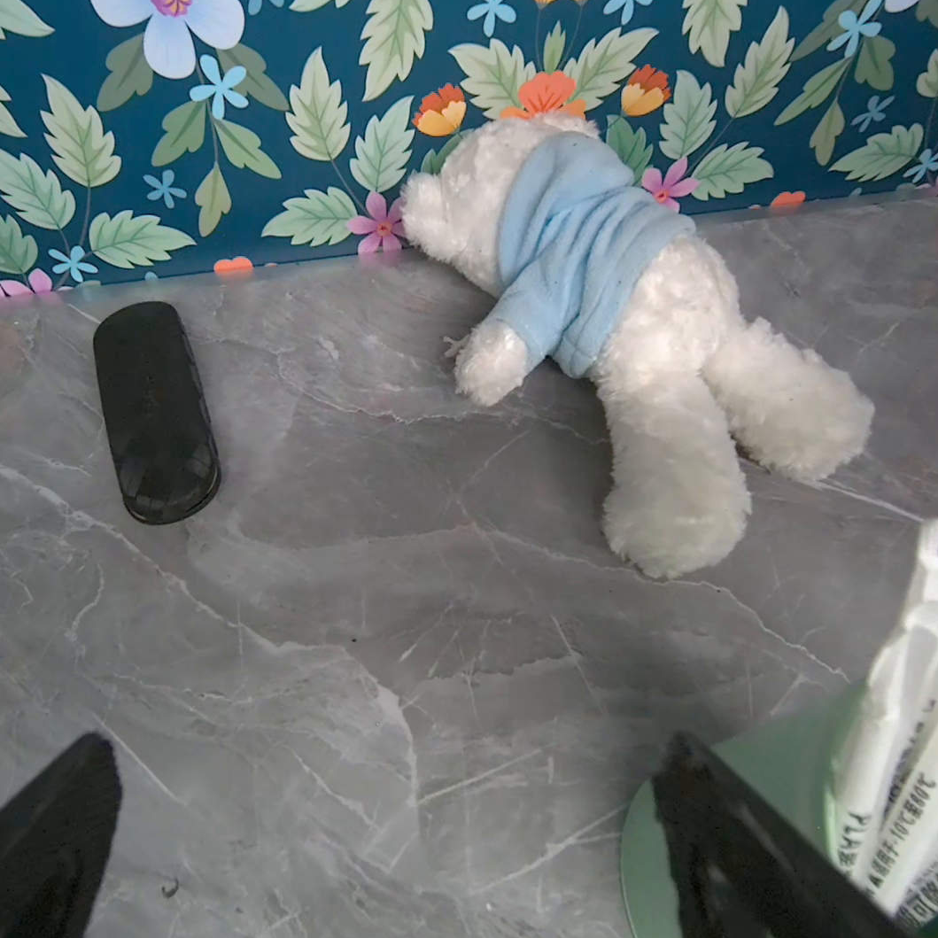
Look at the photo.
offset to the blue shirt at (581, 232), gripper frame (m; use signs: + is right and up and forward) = 0.11, 0.03, 0.29
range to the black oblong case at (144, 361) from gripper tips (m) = 0.35
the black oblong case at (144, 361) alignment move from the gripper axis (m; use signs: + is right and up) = -0.16, -0.05
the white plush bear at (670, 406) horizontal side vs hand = right
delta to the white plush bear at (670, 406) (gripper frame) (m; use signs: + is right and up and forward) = 0.15, -0.05, 0.24
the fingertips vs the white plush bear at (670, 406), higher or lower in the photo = lower
